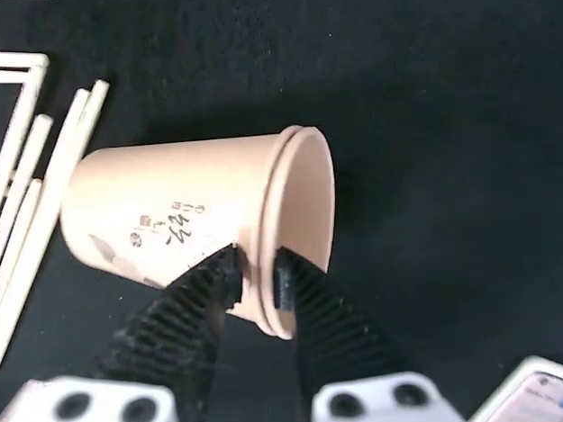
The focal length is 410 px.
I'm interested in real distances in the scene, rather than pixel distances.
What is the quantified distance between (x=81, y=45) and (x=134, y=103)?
0.100 feet

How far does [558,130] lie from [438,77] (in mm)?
62

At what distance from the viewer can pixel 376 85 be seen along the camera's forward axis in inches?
7.05

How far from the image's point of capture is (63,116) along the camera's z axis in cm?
18.3

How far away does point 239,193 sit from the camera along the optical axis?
0.429ft

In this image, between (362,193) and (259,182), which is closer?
(259,182)

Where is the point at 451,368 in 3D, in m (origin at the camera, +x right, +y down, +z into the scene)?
(0.100, 0.093, 0.245)

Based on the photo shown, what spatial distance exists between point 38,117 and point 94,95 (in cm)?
2.9

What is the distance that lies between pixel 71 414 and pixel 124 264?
98mm

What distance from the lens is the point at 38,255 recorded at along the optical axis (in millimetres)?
208

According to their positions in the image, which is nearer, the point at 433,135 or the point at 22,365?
the point at 433,135

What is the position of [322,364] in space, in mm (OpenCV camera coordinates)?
(9, 33, 88)

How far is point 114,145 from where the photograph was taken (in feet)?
0.619

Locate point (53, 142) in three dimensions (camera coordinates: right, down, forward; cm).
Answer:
(-10.5, -3.2, 18.8)

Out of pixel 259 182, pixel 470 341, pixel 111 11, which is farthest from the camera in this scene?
pixel 470 341

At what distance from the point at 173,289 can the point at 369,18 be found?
5.24 inches

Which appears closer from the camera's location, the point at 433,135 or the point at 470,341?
the point at 433,135

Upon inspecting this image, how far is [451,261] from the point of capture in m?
0.215

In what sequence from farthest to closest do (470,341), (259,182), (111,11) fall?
(470,341) > (111,11) > (259,182)

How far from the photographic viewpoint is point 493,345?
23.7 centimetres

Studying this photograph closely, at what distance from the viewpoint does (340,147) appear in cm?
19.0

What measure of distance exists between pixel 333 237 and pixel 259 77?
0.087 meters

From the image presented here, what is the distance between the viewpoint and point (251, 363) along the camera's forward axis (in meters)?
0.244
